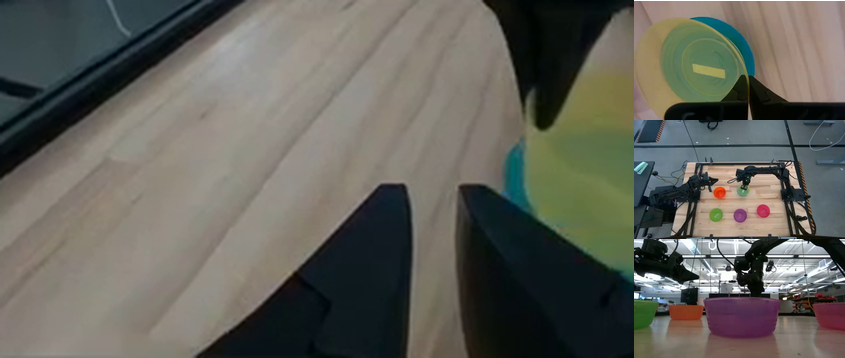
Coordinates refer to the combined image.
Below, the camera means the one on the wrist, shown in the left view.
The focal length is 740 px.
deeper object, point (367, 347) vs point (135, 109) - point (135, 109)
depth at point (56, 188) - 0.416 m
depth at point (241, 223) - 0.391 m
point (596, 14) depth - 0.310 m
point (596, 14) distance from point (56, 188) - 0.293 m
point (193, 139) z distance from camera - 0.460 m
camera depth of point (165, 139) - 0.460 m
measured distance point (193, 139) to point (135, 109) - 0.055 m
